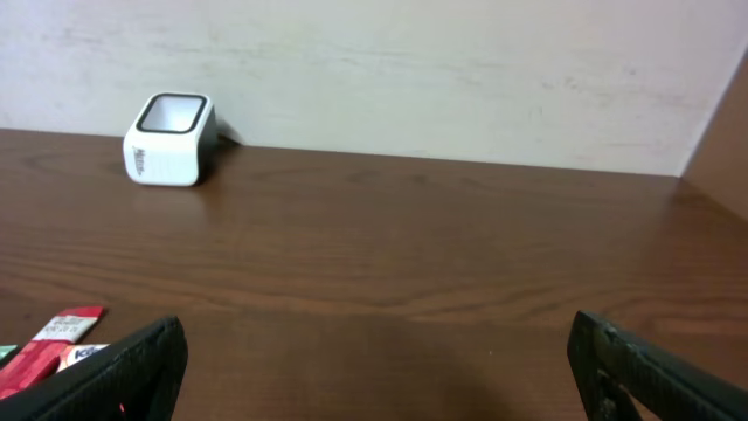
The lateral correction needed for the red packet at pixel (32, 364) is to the left.
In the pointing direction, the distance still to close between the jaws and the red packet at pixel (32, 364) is 11.0 centimeters.
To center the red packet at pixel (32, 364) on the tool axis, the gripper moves 22.4 centimeters to the left and 12.5 centimeters down.
